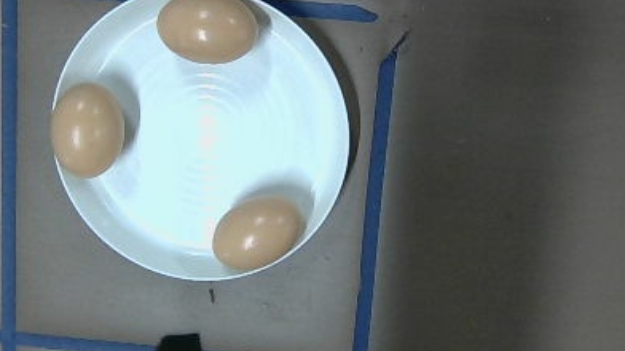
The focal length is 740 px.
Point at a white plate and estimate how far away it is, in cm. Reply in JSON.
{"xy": [222, 136], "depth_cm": 46.5}
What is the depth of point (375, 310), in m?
0.483
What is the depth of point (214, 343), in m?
0.494
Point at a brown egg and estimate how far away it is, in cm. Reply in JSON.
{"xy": [260, 228], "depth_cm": 43.7}
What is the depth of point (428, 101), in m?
0.457
